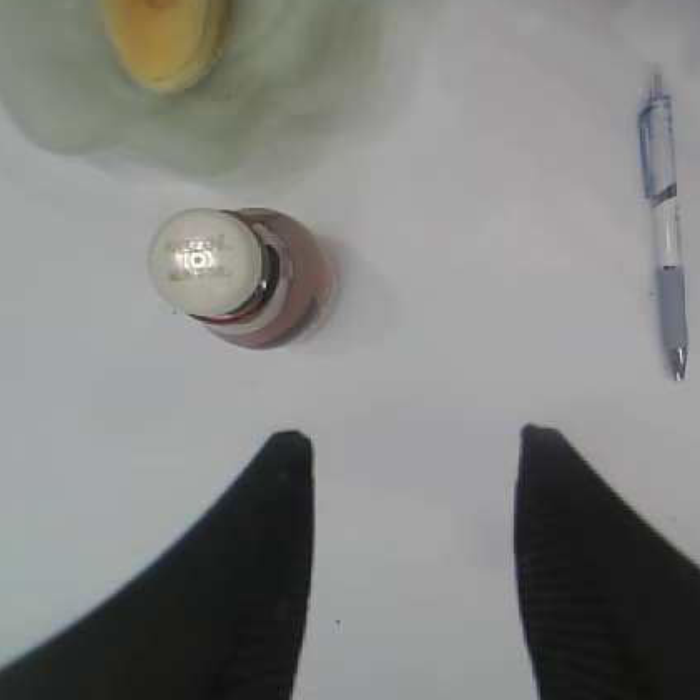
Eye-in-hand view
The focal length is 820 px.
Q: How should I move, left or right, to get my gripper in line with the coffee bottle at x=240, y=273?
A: Left
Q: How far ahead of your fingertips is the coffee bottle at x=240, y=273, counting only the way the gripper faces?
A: 4.9in
